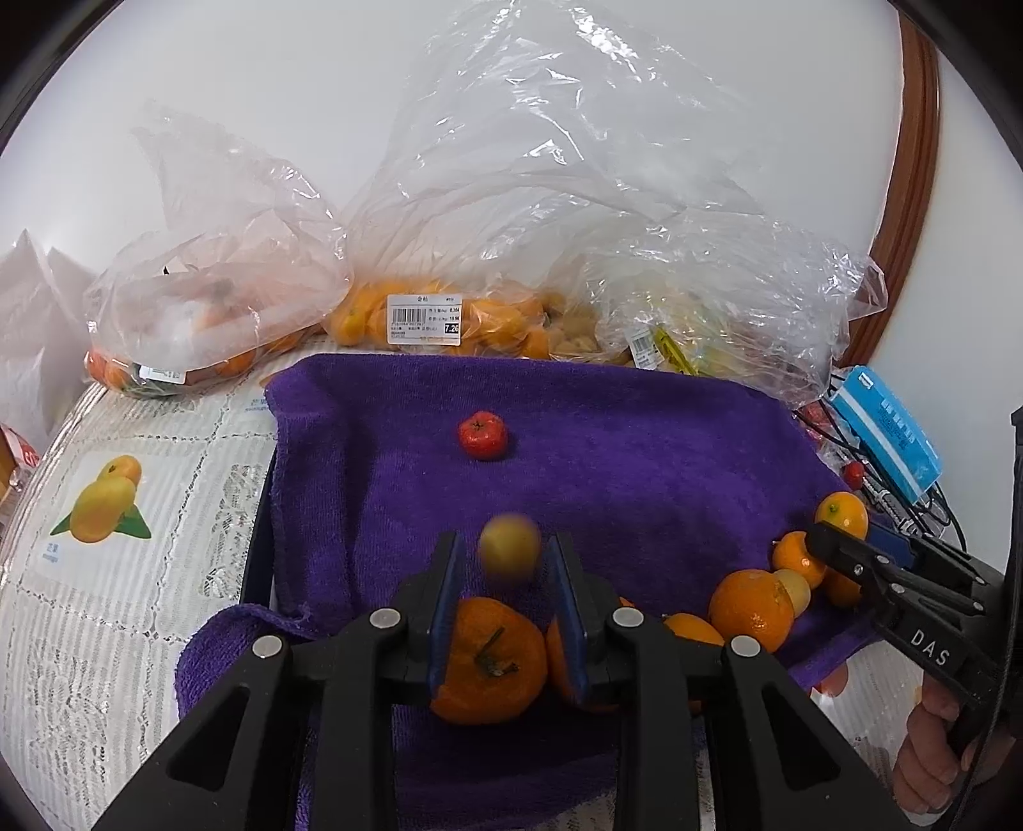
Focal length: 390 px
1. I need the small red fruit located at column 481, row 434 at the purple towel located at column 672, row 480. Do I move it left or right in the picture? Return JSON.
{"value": "right"}
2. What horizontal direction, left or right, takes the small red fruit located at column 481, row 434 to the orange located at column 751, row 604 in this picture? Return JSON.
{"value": "right"}
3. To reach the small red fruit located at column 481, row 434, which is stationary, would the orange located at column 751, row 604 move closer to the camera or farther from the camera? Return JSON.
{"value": "farther"}
